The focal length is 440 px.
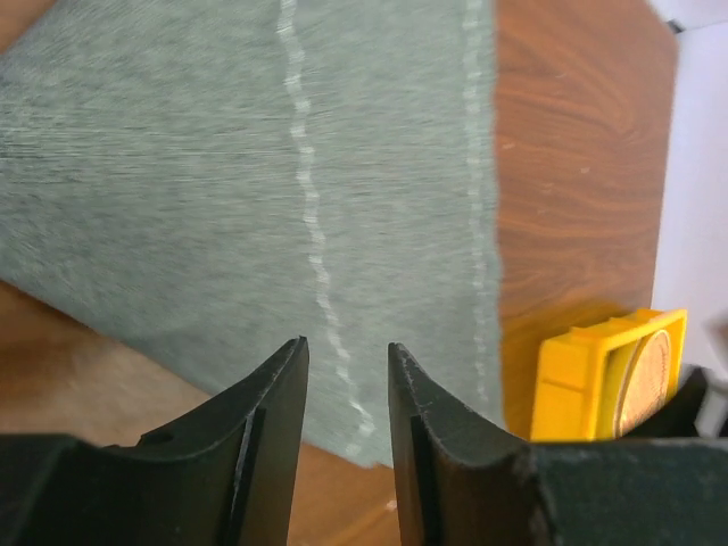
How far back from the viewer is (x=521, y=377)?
1.381ft

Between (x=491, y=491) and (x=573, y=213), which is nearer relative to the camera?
(x=491, y=491)

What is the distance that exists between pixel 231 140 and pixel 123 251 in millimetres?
65

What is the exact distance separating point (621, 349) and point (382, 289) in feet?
1.382

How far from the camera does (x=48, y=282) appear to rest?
15.2 centimetres

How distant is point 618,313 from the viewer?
0.613 metres

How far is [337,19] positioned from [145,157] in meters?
0.123

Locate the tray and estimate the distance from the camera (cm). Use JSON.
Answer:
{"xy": [569, 375], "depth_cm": 40.9}

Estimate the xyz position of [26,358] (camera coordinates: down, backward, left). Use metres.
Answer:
(0.028, -0.151, 0.119)

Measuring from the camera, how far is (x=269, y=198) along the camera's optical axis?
207 mm

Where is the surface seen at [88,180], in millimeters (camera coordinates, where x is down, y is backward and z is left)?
(-34, -156, 101)

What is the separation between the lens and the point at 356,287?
252 millimetres

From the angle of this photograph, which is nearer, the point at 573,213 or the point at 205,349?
the point at 205,349

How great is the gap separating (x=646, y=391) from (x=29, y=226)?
0.695 m

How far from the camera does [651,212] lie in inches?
26.55

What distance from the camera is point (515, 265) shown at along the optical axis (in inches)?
15.21

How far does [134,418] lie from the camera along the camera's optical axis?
0.584 feet

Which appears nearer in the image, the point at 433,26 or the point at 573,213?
the point at 433,26

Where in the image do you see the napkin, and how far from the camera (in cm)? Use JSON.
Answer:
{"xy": [228, 171], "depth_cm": 19.2}
